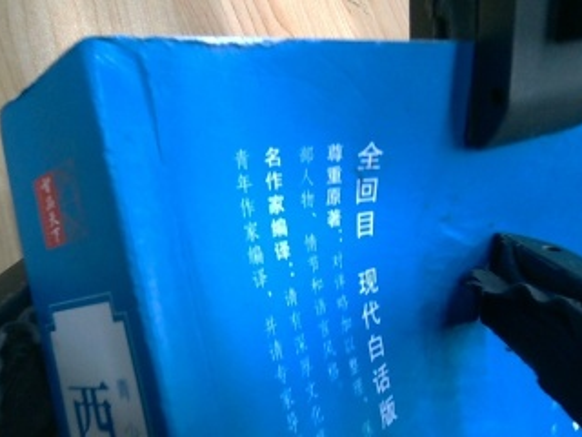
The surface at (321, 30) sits 9.9 in from the camera.
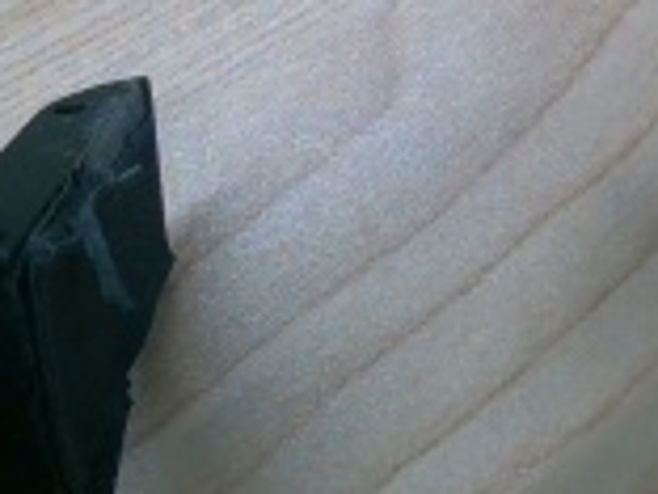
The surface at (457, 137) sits 4.4 in from the camera.
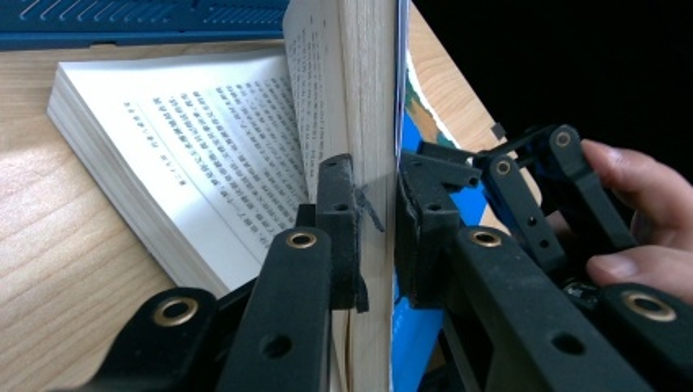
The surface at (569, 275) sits 5.4 in from the camera.
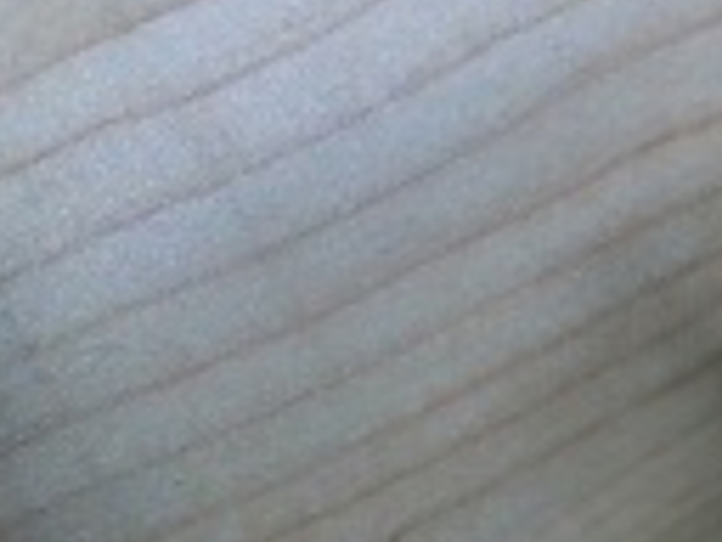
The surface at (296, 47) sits 4.6 in from the camera.
